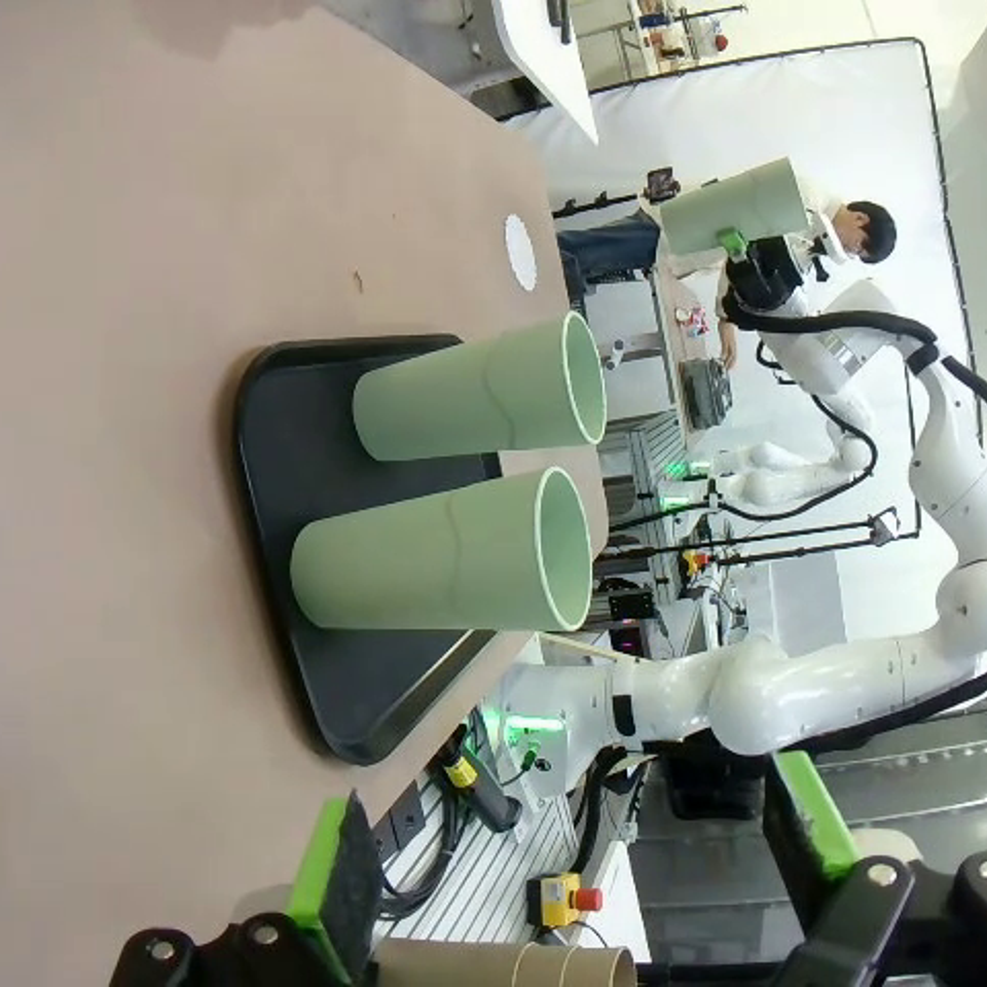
Question: Tell me if the cup at (523, 389) would slide into a 42mm opening without touching the sides.
Answer: nope

Question: What's the range from the camera to the cup at (523, 389) (mm)?
Answer: 422mm or so.

Question: Work out how long the cup at (523, 389) is. Give it in mm.
Answer: Maybe 164mm.

